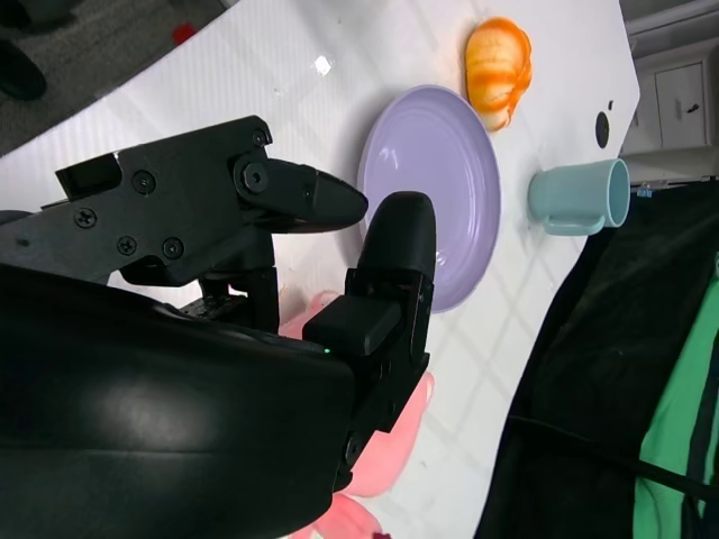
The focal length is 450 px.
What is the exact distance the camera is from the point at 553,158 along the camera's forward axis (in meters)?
0.602

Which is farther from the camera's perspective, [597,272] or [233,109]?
[597,272]

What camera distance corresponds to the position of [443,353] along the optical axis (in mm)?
451

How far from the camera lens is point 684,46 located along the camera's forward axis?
62.82 inches

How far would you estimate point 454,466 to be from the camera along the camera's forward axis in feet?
1.545

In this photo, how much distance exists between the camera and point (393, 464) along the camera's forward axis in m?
0.270

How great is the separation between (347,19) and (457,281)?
0.840 ft

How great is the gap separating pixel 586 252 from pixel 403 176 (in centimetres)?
71.8

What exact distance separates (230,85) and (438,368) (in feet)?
1.039

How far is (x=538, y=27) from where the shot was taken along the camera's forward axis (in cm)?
55.7

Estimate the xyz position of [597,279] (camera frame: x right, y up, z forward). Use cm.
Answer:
(48.3, -1.3, 90.7)

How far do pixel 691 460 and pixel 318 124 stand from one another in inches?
35.20

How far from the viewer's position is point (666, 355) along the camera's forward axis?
77.1 centimetres

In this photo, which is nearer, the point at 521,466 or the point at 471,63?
the point at 471,63

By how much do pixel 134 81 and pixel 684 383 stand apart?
0.923 metres

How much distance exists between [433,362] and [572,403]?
1.636 ft

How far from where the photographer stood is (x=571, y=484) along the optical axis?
29.42 inches

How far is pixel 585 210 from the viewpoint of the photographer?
0.496 metres

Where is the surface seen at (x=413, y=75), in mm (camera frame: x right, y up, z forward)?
(47, 179, 400)

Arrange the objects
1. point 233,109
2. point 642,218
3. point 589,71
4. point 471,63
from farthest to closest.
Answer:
point 642,218, point 589,71, point 471,63, point 233,109

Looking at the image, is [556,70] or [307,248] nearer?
[307,248]

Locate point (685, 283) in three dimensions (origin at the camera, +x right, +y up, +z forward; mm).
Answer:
(616, -21, 835)

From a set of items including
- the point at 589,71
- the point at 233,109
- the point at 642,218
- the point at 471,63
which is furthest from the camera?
the point at 642,218
